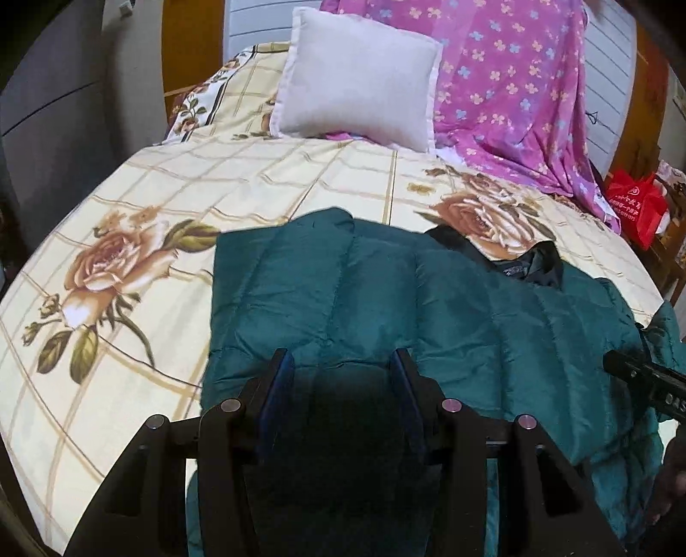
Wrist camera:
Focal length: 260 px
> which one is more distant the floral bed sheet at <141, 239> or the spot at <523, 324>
The floral bed sheet at <141, 239>, it's more distant.
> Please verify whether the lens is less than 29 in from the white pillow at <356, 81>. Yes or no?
Yes
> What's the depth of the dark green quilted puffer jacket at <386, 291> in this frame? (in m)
That's 0.153 m.
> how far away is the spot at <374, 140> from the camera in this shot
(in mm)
576 mm or so.
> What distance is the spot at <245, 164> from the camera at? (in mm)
The camera is 391 mm from the spot at <245, 164>.
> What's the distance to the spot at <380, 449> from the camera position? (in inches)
Maybe 3.9 in.
